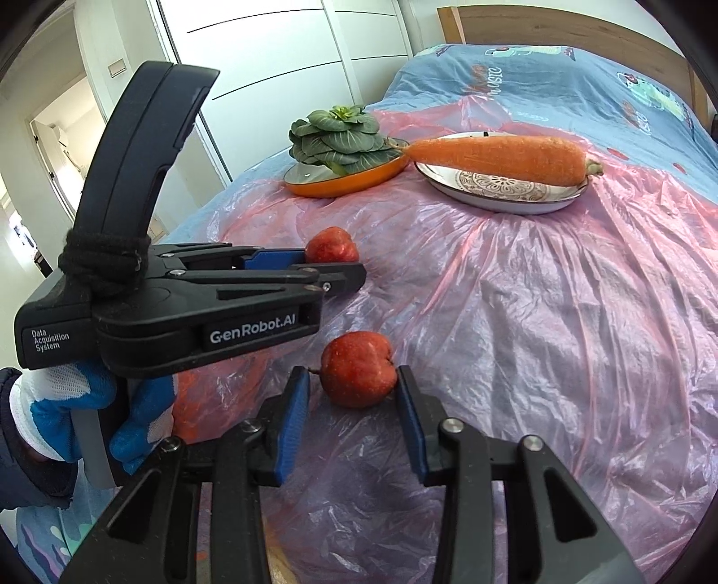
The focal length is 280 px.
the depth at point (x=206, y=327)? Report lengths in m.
0.072 meters
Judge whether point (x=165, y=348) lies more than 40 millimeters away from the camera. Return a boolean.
True
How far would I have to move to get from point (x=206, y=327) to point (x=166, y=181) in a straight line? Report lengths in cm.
144.8 centimeters
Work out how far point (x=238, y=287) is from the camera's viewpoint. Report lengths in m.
0.092 meters
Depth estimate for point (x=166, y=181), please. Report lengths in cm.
105.5 centimeters
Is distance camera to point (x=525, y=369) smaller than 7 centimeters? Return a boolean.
False
